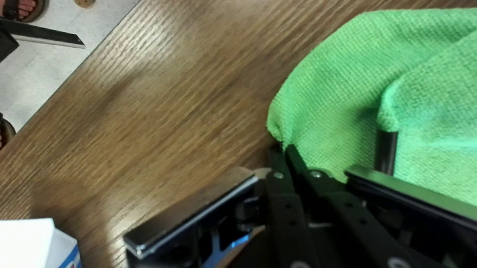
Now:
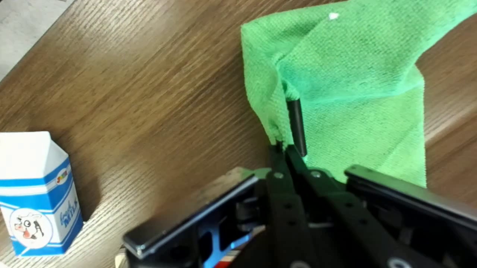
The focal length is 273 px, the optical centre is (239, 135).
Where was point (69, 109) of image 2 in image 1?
[80, 185]
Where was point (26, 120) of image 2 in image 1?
[28, 198]
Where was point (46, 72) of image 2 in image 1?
[53, 141]
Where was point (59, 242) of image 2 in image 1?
out of view
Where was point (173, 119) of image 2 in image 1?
hidden
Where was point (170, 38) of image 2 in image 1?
[207, 95]
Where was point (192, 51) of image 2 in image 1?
[235, 110]
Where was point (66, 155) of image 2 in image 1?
[74, 239]
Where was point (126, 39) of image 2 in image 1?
[151, 99]
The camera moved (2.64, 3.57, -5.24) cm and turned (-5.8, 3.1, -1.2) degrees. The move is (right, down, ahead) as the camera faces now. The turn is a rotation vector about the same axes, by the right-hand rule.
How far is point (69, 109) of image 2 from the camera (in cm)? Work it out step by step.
Same point in image 1: (80, 185)
Lens distortion: small
Corrected for the turn = (80, 185) rotated by (5.8, -3.1, 1.2) degrees = (61, 155)
Disparity in y = 155 - 109 = 46 px
Pixels from centre = 155 - 135 = 20 px
Depth = (focal length · move down - pixels from centre · move ahead) / disparity = (273 · 3.57 - 20 · (-5.24)) / 46 = (974.61 - (-104.8)) / 46 = 1079.41 / 46 = 23.5 cm
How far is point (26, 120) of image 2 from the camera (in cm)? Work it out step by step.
Same point in image 1: (28, 198)
Lens distortion: small
Corrected for the turn = (28, 198) rotated by (5.8, -3.1, 1.2) degrees = (6, 167)
Disparity in y = 167 - 120 = 47 px
Pixels from centre = 167 - 135 = 32 px
Depth = (focal length · move down - pixels from centre · move ahead) / disparity = (273 · 3.57 - 32 · (-5.24)) / 47 = (974.61 - (-167.68)) / 47 = 1142.29 / 47 = 24.3 cm
